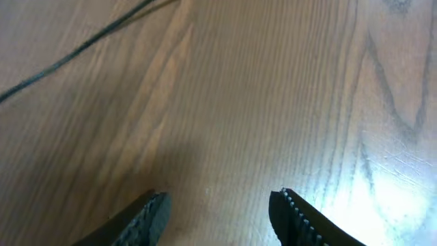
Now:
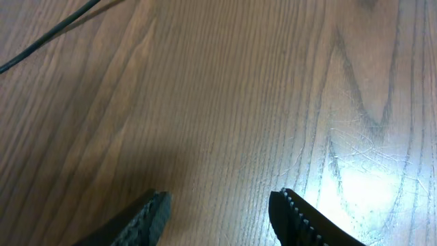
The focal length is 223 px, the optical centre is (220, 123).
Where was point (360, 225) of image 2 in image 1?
[394, 228]
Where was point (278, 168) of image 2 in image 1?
[309, 167]
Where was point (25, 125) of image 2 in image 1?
[73, 117]
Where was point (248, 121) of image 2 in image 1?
[281, 121]
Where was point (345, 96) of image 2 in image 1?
[376, 100]
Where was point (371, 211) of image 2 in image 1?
[405, 215]
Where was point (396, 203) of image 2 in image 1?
[431, 209]
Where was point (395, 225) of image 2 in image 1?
[430, 231]
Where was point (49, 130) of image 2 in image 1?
[94, 122]
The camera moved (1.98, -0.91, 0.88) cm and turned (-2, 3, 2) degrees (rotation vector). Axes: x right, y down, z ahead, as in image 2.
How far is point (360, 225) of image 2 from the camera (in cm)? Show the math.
Same point in image 1: (394, 228)
Lens distortion: small
Without the rotation = (394, 228) rotated by (2, -3, -2) degrees = (377, 209)
Shift in x = 377 - 360 = 17 px
Pixels from centre = 377 - 220 = 157 px
Depth = (focal length × move right - pixels from centre × move ahead) / shift = (223 × 1.98 - 157 × 0.88) / 17 = (441.54 - 138.16) / 17 = 303.38 / 17 = 17.8 cm
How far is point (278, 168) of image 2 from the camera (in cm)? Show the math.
Same point in image 1: (309, 167)
Lens distortion: small
Without the rotation = (309, 167) rotated by (2, -3, -2) degrees = (297, 155)
Shift in x = 297 - 278 = 19 px
Pixels from centre = 297 - 220 = 77 px
Depth = (focal length × move right - pixels from centre × move ahead) / shift = (223 × 1.98 - 77 × 0.88) / 19 = (441.54 - 67.76) / 19 = 373.78 / 19 = 19.7 cm
